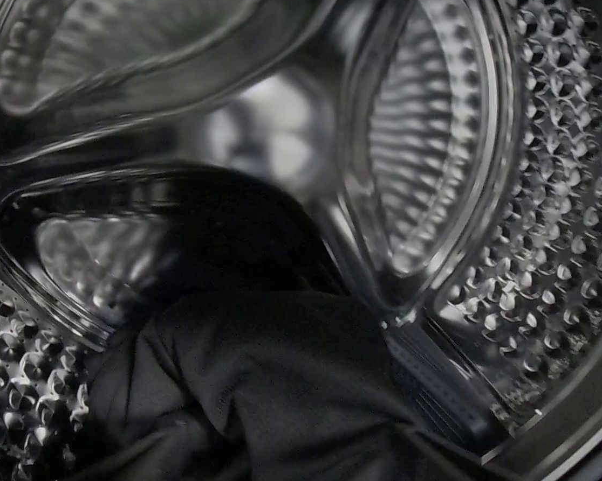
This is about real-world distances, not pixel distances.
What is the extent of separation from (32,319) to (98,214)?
10.8cm

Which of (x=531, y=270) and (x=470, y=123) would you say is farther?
(x=470, y=123)

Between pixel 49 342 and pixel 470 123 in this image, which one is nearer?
pixel 49 342

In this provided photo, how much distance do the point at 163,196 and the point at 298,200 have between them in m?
0.096

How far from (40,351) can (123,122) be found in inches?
7.35

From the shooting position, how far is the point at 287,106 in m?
0.178

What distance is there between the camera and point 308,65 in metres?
0.171

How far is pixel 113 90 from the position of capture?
15.5 centimetres

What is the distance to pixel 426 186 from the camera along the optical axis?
324 mm

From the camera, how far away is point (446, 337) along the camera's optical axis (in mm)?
270

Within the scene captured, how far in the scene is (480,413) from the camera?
0.165 metres

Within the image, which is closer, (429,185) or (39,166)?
(39,166)

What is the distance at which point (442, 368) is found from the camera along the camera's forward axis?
214 mm

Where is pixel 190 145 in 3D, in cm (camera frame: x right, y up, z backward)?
(-7.1, 6.4, -17.3)

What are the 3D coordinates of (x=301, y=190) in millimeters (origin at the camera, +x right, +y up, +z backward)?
(0, 36, -203)

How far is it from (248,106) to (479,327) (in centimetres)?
28.0

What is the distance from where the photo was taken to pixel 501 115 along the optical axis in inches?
9.30

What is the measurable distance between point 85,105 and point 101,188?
0.060 meters

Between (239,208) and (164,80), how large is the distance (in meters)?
0.100

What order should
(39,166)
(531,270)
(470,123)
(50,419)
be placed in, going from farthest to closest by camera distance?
(470,123) → (531,270) → (39,166) → (50,419)

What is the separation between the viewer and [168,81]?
15.8 cm

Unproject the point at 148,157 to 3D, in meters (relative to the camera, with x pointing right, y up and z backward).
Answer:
(-0.100, 0.058, -0.170)

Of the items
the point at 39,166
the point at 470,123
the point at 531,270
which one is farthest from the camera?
the point at 470,123
